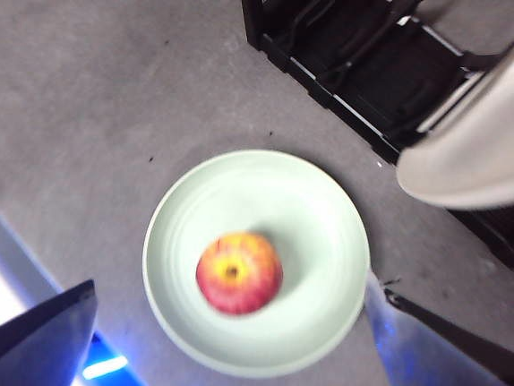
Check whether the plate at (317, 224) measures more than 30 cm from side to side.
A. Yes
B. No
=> B. No
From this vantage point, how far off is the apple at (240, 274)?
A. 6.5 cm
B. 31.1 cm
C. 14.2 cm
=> B. 31.1 cm
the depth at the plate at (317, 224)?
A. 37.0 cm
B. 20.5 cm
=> A. 37.0 cm
